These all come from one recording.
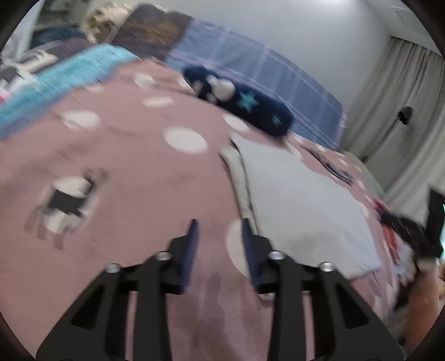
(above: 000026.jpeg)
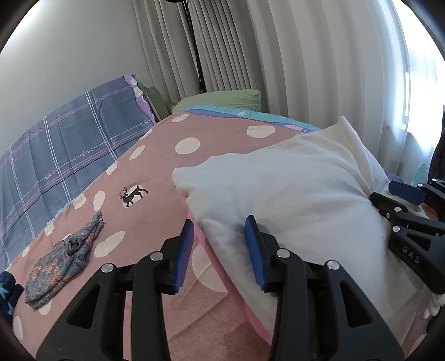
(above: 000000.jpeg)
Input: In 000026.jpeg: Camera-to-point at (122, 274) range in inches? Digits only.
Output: 2.5
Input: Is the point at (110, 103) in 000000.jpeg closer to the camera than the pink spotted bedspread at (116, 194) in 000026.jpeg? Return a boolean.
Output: false
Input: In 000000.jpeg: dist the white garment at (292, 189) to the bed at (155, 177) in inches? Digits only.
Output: 12.3
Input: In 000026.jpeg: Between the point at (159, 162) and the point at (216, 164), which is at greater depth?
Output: point at (216, 164)
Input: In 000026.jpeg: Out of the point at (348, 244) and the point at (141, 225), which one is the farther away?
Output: point at (348, 244)
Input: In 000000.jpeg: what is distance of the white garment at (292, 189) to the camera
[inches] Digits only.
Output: 5.5
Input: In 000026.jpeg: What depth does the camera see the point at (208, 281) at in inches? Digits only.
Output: 4.8
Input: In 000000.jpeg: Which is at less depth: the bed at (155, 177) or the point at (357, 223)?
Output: point at (357, 223)
